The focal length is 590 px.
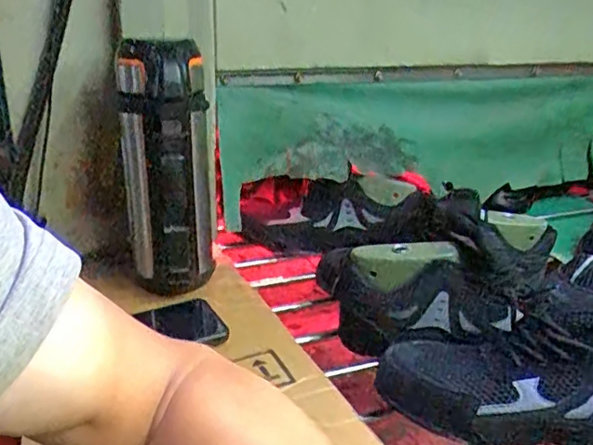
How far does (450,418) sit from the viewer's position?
0.494 meters

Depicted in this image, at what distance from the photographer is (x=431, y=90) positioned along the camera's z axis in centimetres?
88.0

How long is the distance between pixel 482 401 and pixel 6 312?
0.376 metres

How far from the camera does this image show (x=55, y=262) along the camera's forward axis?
10.12 inches

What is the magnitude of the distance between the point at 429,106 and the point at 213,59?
1.216 feet

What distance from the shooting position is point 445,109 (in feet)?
3.092

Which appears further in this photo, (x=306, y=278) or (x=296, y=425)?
(x=306, y=278)

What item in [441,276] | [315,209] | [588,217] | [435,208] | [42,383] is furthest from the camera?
[588,217]

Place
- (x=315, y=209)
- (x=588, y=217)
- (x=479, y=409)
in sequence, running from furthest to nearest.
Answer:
(x=588, y=217)
(x=315, y=209)
(x=479, y=409)

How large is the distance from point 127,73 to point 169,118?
7.1cm

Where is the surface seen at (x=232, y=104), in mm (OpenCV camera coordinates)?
(-86, -157, 789)

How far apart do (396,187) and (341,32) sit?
0.786ft

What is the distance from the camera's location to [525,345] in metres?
0.497

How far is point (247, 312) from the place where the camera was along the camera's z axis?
26.23 inches

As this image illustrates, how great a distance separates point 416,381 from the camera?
51.0cm

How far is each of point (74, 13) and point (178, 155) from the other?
0.202 m

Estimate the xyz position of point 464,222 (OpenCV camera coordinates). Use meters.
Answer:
(0.174, 0.000, 0.613)

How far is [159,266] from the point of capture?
0.665m

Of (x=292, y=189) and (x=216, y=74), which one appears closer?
(x=216, y=74)

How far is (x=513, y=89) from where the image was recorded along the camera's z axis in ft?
3.379

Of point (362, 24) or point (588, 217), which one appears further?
point (588, 217)

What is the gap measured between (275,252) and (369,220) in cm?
14.7

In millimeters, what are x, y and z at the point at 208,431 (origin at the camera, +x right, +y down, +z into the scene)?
(-42, 100, 284)
